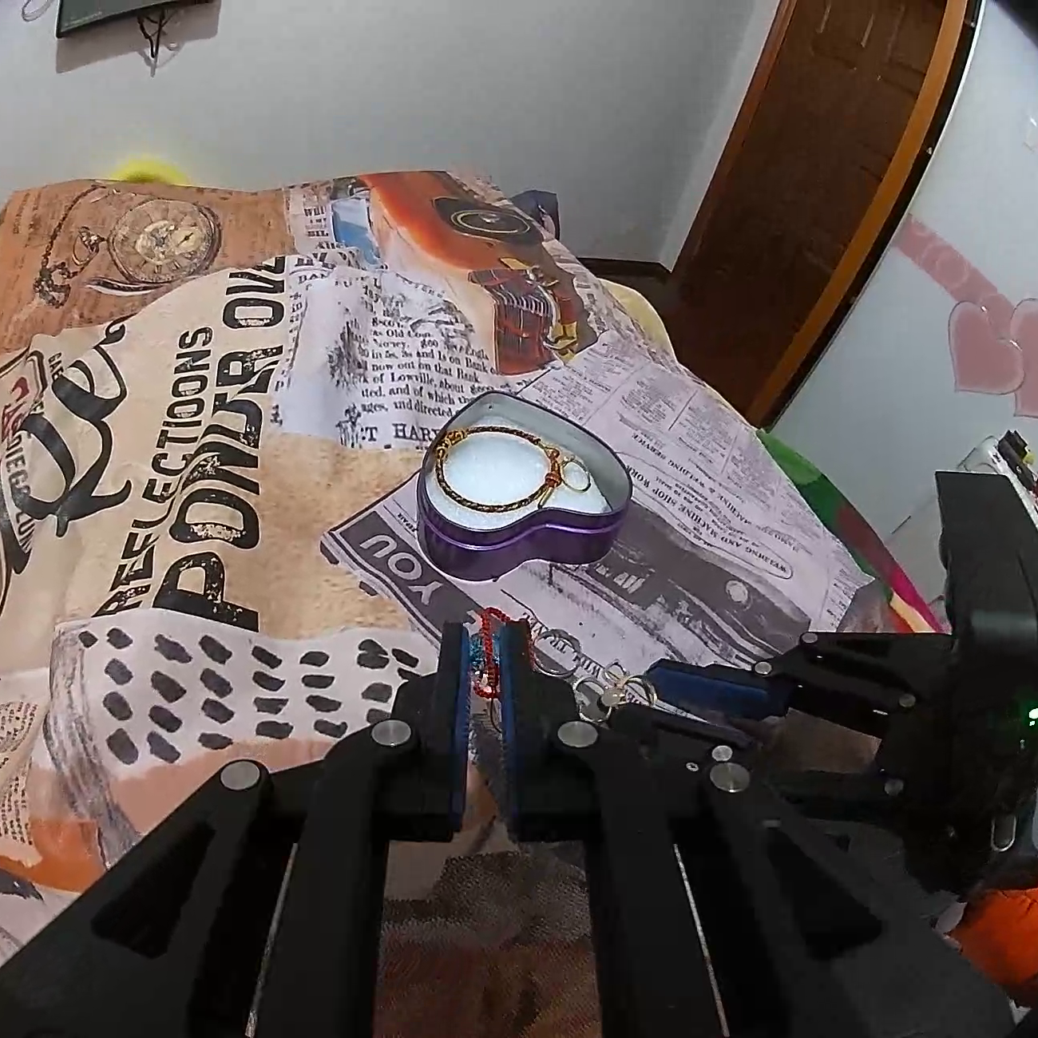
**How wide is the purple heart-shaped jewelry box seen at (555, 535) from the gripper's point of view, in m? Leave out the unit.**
0.098

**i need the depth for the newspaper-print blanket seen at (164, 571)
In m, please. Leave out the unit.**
0.150

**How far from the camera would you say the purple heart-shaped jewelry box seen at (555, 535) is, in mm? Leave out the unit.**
221

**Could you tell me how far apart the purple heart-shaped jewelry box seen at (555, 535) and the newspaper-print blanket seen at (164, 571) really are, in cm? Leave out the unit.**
16.5

